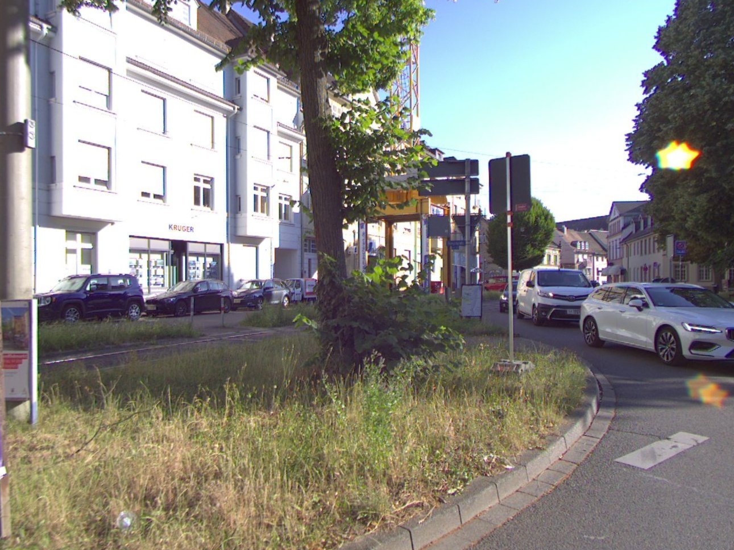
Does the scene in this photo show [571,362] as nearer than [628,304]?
Yes

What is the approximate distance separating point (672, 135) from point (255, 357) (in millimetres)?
21421

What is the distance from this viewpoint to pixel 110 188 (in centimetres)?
2211

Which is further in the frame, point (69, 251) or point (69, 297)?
point (69, 251)

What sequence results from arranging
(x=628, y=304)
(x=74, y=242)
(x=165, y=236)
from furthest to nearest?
(x=165, y=236) > (x=74, y=242) > (x=628, y=304)

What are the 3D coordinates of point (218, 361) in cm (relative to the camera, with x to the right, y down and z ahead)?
(-236, 131, 870)

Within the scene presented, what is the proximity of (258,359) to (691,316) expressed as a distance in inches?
288

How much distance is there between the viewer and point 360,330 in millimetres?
7209

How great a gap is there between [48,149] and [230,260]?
11.7m

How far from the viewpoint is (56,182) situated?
802 inches

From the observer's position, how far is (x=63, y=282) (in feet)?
57.3

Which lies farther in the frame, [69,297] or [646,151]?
[646,151]

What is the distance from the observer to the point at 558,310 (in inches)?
729

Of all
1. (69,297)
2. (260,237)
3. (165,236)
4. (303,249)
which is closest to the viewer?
(69,297)

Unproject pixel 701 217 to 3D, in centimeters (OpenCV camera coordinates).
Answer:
(1878, -313, 3451)

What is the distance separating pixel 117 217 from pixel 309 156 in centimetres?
1802

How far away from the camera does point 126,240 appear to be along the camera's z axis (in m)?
24.0

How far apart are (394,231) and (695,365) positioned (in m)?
34.0

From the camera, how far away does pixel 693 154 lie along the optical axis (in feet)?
84.8

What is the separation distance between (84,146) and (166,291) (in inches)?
252

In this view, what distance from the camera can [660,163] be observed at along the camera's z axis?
82.6 feet

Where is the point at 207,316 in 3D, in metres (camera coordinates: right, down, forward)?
(-5.91, 1.47, 20.30)

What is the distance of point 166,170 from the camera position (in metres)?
26.3
